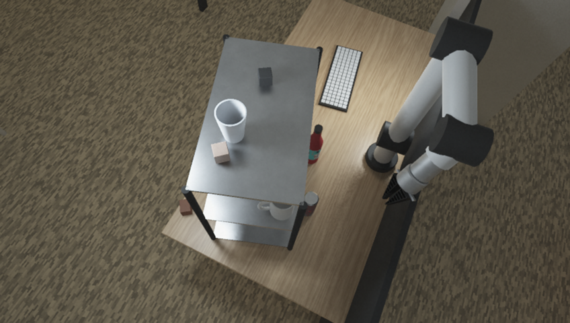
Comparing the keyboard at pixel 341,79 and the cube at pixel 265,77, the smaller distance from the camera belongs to the cube.
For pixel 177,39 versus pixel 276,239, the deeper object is pixel 177,39.
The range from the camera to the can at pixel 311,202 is 1.17 meters.
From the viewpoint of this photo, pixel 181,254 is 1.80 meters away.
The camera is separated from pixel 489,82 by 1.97 meters.
